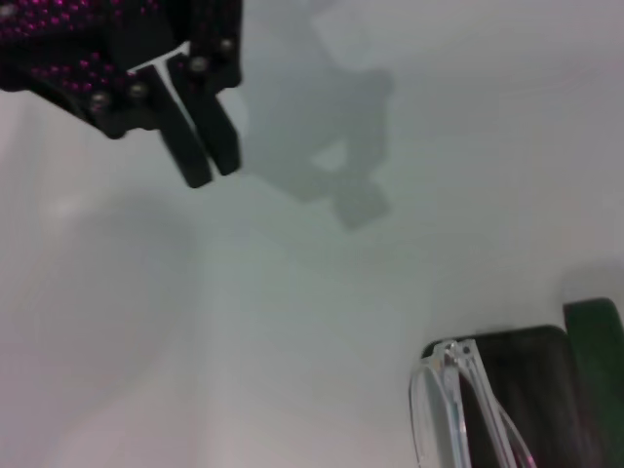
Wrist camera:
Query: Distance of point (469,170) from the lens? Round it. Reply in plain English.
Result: That's 30 cm.
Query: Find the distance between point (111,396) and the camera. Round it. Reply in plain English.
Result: 29 cm or so.
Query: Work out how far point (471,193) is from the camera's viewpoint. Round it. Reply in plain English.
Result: It's roughly 30 cm from the lens.
